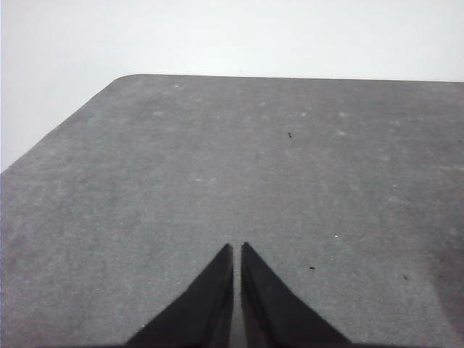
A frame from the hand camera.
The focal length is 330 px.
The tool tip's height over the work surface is 11.9 centimeters.
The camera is 21.1 centimeters above the work surface.
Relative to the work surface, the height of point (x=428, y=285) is 0.0 centimeters.
